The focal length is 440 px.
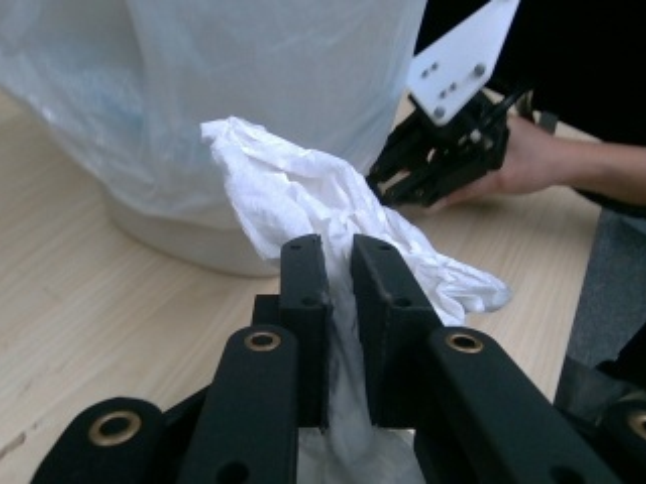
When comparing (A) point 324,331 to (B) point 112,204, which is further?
(B) point 112,204

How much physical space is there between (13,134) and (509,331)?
1.509 ft

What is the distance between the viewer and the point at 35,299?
287 millimetres

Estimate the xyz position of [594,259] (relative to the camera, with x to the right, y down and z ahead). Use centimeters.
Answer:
(83.5, 5.3, 139.6)

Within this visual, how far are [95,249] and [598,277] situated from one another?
56.52 inches

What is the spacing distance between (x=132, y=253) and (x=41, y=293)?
2.61 inches

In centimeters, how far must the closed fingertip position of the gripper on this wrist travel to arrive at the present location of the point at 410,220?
30.4

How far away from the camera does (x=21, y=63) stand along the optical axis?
0.197m

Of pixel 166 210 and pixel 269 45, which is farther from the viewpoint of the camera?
pixel 166 210

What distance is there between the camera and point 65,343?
0.273 meters

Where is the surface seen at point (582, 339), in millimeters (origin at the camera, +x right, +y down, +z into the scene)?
(684, 259, 1195)

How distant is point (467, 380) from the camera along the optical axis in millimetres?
63

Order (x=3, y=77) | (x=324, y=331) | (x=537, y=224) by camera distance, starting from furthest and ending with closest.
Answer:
1. (x=537, y=224)
2. (x=3, y=77)
3. (x=324, y=331)

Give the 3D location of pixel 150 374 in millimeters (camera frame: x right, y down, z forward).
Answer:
(-110, 84, 273)

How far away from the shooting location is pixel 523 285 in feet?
1.254

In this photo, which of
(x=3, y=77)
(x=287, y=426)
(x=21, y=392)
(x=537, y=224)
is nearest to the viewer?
(x=287, y=426)

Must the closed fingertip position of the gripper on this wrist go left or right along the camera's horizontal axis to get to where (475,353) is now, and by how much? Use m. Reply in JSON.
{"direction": "right", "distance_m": 0.021}

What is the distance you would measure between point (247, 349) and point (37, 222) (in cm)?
33.4

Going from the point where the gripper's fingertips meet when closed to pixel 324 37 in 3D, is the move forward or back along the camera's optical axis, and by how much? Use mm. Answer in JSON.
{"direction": "forward", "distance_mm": 60}

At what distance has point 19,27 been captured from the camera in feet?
0.622

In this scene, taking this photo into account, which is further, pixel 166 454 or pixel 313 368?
pixel 313 368

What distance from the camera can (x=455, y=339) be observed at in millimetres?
74

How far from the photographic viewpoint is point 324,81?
0.190 meters

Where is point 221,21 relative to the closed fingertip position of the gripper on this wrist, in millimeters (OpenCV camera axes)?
(-40, -89, 46)

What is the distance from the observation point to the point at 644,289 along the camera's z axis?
1.357 m

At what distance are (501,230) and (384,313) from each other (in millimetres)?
377

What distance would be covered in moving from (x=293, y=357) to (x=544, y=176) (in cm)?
34.7
